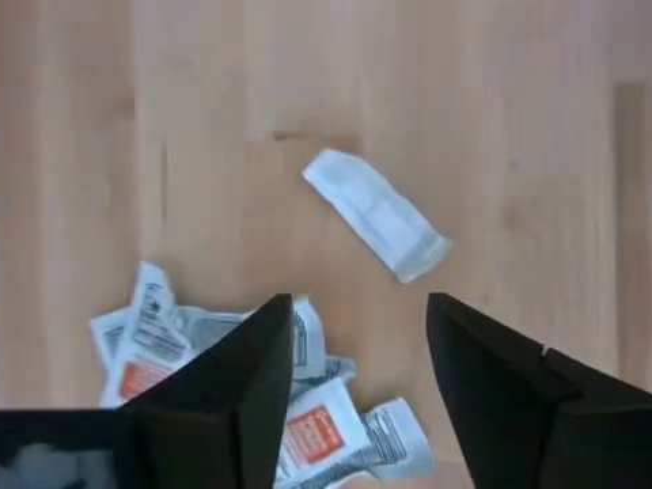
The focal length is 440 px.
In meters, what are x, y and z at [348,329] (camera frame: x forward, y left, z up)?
(0.166, -0.008, -0.032)

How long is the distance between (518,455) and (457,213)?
0.103m

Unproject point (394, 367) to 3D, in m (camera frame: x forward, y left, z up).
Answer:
(0.165, -0.025, -0.045)

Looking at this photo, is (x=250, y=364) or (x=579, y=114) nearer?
(x=250, y=364)

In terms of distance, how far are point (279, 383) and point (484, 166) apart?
0.366ft

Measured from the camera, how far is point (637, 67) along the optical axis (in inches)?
5.90

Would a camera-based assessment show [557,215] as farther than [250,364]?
Yes

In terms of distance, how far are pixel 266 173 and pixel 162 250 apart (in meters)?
0.052

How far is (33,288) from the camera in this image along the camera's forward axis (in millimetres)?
183

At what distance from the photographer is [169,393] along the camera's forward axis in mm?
61

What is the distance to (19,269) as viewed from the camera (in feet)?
0.603

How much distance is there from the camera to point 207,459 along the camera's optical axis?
49 mm

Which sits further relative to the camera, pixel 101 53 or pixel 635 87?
pixel 101 53

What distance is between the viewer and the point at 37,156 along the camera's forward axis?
18.1cm

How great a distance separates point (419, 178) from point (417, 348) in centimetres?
6.2

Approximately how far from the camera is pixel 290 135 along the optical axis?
6.58 inches

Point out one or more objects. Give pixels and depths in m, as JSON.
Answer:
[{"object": "single white strip packet", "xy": [378, 219], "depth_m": 0.163}]

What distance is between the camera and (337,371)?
159 mm
